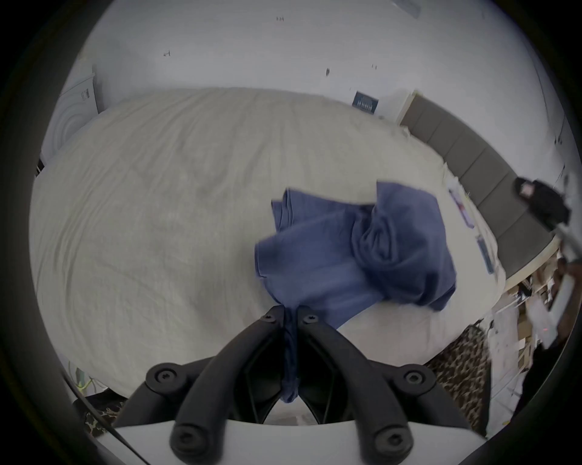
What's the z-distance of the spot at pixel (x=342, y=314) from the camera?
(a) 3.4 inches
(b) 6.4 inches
(b)
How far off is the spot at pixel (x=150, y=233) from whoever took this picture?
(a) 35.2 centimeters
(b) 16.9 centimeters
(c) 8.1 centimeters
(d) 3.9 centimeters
(b)
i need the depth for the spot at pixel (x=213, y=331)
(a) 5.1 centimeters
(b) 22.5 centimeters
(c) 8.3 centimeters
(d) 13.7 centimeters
(d)
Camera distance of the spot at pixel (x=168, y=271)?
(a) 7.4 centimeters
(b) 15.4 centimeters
(b)
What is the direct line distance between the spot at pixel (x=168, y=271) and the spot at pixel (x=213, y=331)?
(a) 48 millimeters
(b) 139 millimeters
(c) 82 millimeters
(c)
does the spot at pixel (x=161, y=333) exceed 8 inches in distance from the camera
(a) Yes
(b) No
(b)
